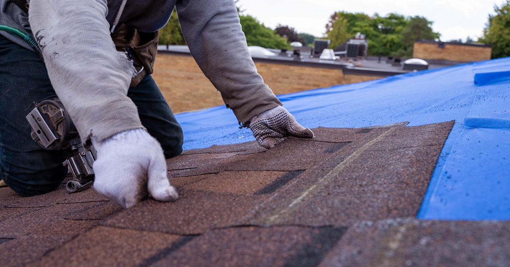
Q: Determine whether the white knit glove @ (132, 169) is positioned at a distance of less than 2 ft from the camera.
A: no
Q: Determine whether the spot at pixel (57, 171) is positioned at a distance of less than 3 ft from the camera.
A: no
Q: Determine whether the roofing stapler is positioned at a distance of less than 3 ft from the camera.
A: no
